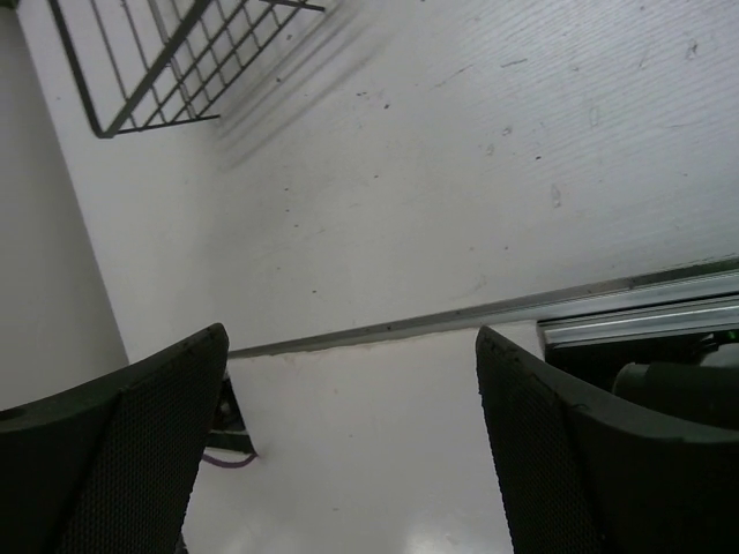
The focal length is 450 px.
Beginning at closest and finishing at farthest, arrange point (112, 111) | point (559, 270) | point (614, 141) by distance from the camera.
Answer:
1. point (614, 141)
2. point (559, 270)
3. point (112, 111)

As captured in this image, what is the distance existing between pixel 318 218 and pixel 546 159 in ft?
0.683

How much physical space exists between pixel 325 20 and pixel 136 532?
0.370m

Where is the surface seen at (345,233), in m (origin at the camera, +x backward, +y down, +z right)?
(-0.393, -0.043, -0.021)

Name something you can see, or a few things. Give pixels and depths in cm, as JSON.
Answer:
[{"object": "metal rail", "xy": [462, 312], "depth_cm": 33.6}]

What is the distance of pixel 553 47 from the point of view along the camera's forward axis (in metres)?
0.255

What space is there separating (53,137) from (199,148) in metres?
0.546

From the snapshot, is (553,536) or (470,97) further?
(470,97)

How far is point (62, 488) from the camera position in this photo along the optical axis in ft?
0.230

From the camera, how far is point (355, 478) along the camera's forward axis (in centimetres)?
45.7

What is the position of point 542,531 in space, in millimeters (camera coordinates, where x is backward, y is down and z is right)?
(-92, 51, 35)

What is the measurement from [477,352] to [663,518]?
0.091 metres

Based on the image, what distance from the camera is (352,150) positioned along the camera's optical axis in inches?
14.44

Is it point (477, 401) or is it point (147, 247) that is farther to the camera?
point (147, 247)

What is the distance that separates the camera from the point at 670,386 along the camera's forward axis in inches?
5.83

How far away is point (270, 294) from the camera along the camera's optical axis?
48.5 centimetres

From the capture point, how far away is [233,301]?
0.535 meters

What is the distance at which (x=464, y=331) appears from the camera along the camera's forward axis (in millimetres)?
335
